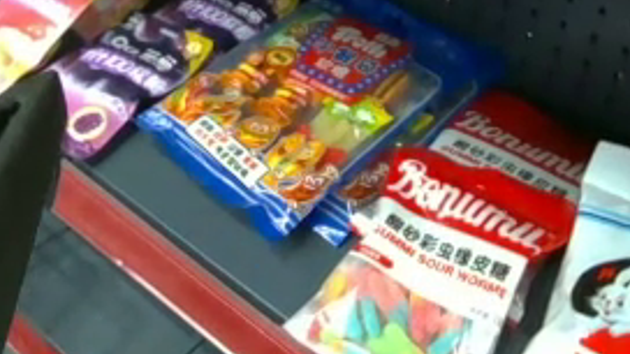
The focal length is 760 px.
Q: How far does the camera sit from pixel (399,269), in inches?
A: 19.0 in
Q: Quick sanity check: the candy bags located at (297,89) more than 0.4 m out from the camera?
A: yes
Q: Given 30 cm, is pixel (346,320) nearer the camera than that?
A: no
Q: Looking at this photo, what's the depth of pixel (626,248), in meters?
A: 0.472 m
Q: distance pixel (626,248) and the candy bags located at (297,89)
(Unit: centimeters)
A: 25.9 cm
